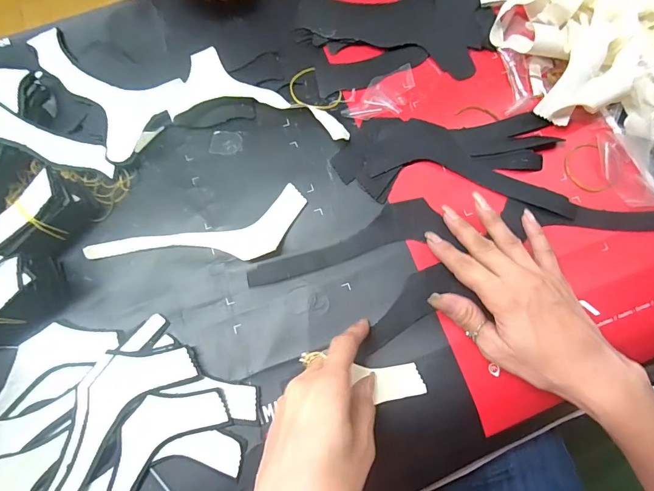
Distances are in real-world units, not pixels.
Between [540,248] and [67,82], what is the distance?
17.60 inches

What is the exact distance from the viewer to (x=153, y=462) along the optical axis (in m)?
0.299

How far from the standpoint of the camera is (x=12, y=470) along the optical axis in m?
0.301

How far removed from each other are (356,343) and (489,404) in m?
0.119

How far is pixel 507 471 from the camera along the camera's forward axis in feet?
1.273

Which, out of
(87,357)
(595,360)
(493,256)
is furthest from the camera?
(87,357)

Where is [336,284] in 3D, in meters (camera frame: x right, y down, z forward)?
(0.009, 0.033, 0.324)

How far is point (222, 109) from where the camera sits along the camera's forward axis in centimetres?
37.5

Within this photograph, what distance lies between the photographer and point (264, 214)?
1.118ft

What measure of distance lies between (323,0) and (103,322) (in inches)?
14.45

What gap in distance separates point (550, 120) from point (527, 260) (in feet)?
0.471

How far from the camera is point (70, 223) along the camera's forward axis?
0.353 meters

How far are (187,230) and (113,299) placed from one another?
81mm

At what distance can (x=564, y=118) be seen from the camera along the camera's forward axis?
0.329 meters

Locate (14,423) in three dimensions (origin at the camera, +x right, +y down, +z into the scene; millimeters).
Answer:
(-233, 134, 313)

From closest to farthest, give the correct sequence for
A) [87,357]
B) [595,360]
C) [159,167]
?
[595,360] < [87,357] < [159,167]

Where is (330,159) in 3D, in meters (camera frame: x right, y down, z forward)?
(0.004, -0.078, 0.351)

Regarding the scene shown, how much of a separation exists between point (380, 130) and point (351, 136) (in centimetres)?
2.7

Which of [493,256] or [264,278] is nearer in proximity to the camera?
[493,256]

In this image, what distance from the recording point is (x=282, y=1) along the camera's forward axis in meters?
0.406

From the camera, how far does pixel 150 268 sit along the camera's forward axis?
340 millimetres

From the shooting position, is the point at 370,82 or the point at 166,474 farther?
the point at 370,82

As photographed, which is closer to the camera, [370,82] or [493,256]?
[493,256]
